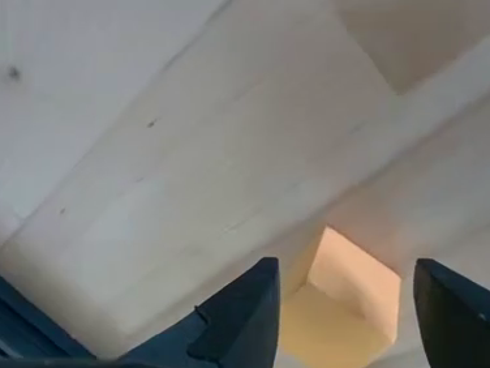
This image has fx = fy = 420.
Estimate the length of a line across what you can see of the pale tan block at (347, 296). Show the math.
True size: about 3.9 cm
Endpoints: (301, 362), (375, 257)
Size in the image = sqrt((375 - 301)^2 + (362 - 257)^2) = 128 px
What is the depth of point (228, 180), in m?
0.14
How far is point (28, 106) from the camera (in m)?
0.14
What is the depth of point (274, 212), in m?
0.14
